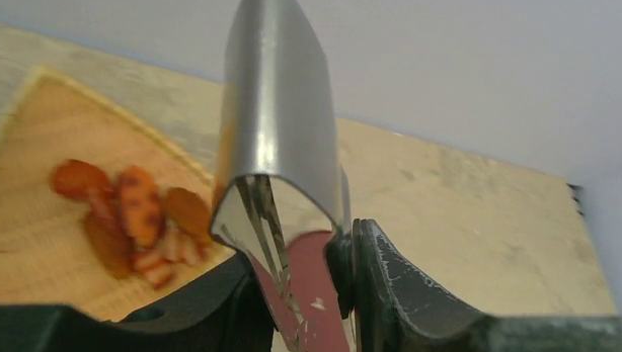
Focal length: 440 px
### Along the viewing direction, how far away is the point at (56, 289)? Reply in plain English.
The point at (56, 289) appears at a camera distance of 0.352 m.

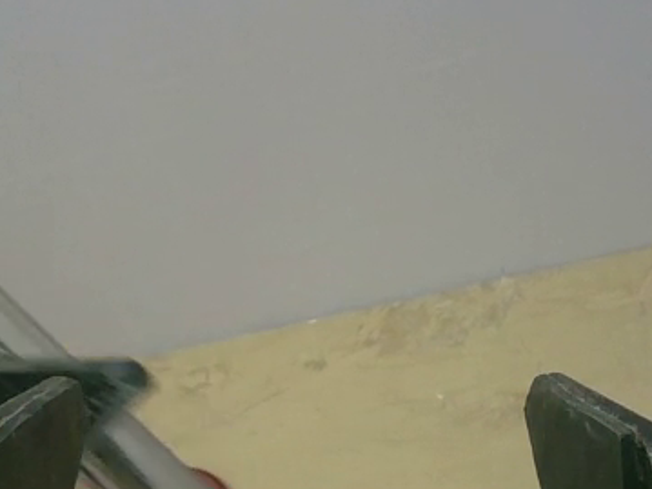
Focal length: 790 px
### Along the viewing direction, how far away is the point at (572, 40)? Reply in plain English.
The point at (572, 40) appears at a camera distance of 0.660 m.

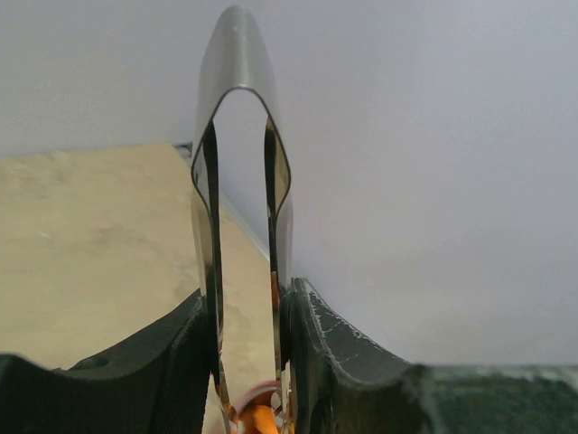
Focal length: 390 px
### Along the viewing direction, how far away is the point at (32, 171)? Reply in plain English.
The point at (32, 171) appears at a camera distance of 0.536 m.

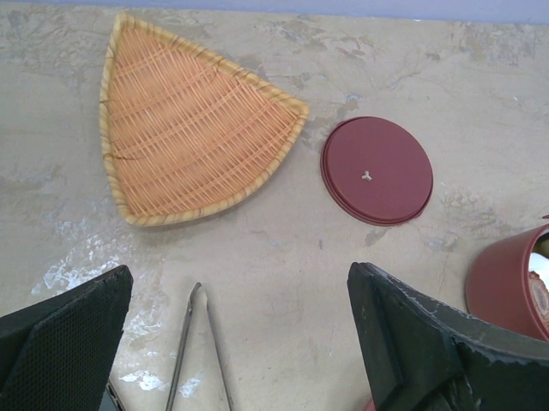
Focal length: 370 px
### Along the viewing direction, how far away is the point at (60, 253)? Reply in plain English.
The point at (60, 253) appears at a camera distance of 0.353 m.

